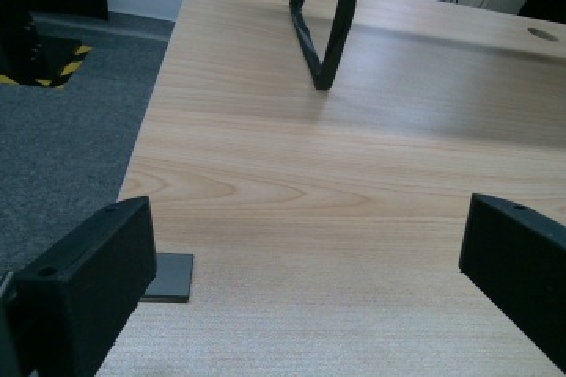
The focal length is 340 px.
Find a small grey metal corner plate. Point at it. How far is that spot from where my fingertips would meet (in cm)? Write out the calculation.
Where the fingertips would meet: pixel (301, 211), depth ≈ 11.4 cm
Small grey metal corner plate: pixel (170, 277), depth ≈ 16.2 cm
Forward = object depth - fingertip depth = 16.2 - 11.4 = 4.8 cm
Right of the fingertips ≈ -5.8 cm
Down from the fingertips ≈ 3.5 cm
Straight-line distance = √(forward² + right² + down²) = √(4.8² + (-5.8)² + 3.5²) = 8.3 cm
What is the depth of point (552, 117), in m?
0.373
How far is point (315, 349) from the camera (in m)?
0.153
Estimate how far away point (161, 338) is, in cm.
14.5
